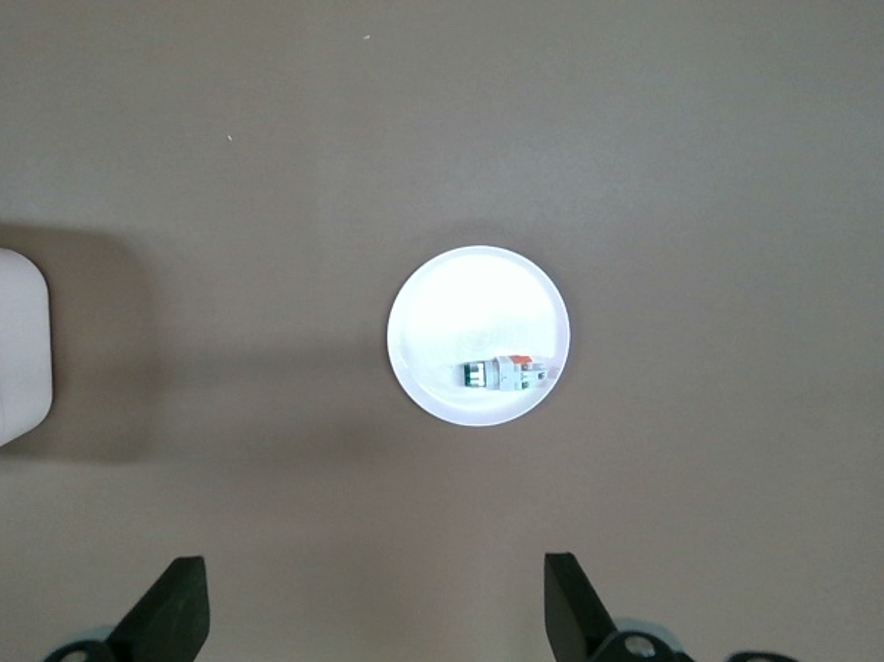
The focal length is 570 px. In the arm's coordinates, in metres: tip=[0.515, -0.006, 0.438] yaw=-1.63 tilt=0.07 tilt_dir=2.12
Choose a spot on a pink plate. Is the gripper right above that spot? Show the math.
Pink plate: pixel (448, 316)
Spot straight below the gripper: (425, 348)
Error right in the image ~ 0.024 m
Error up in the image ~ 0.031 m
Image right, in the arm's axes = (cos(yaw), sin(yaw)) = (cos(-1.63), sin(-1.63)) = (-0.059, -0.998)
Image up, in the arm's axes = (-sin(yaw), cos(yaw)) = (0.998, -0.059)
Move = error right * image right + error up * image up = 0.024 * (-0.059, -0.998) + 0.031 * (0.998, -0.059) = (0.030, -0.026) m
Goal = tip + move = (0.515, -0.006) + (0.030, -0.026) = (0.545, -0.032) m
Length of the move = sqrt(0.030**2 + (-0.026)**2) = 0.040 m
Lined up (within 0.02 m)? 0.040 >= 0.02, so no
